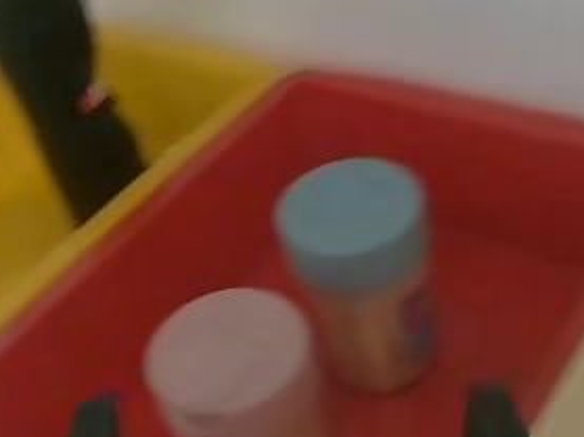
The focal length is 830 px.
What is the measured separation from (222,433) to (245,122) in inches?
6.46

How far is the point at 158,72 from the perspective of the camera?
434mm

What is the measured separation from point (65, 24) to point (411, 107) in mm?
152

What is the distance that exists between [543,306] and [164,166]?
168 millimetres

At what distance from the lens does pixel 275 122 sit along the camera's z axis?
37.3 cm

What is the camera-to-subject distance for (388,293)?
28.6 centimetres

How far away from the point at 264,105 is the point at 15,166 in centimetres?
18.7

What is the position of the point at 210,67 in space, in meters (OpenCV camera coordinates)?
(-0.041, -0.074, 0.409)

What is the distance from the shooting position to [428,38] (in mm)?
358

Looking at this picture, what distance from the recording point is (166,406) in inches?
9.62

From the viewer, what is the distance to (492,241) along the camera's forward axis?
0.369 m

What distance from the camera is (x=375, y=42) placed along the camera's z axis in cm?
37.7

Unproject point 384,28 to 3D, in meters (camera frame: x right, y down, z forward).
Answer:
(0.040, -0.084, 0.369)

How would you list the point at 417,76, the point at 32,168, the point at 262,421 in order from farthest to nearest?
the point at 32,168, the point at 417,76, the point at 262,421

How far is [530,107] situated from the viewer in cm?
33.4

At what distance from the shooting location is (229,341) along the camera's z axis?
0.823 feet

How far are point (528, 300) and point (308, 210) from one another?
0.114 metres

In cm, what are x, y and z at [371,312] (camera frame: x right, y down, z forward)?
(2.8, 3.3, 29.1)

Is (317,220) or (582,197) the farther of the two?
(582,197)

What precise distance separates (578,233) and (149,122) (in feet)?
0.781

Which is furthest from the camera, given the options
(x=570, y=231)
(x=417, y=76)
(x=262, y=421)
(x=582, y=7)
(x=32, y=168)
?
(x=32, y=168)

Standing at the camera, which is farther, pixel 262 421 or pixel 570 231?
pixel 570 231
